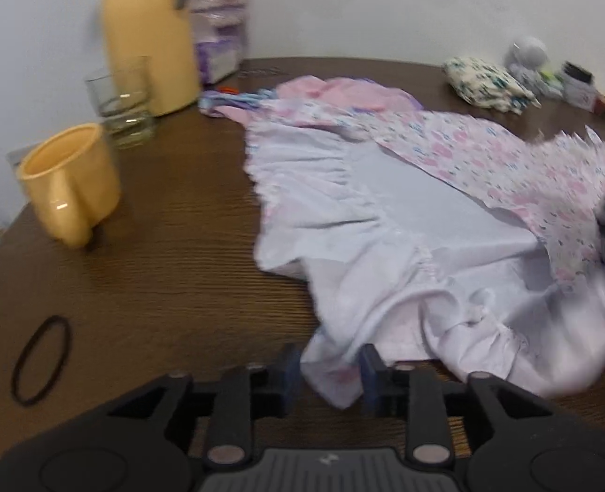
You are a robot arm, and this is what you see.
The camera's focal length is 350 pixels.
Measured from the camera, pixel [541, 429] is 5 cm away.
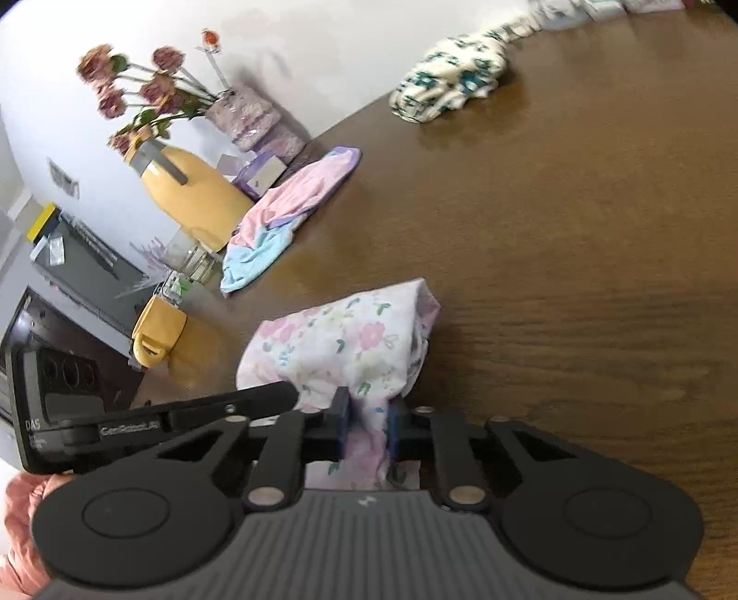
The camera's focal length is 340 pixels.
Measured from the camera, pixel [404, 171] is 32 cm away.
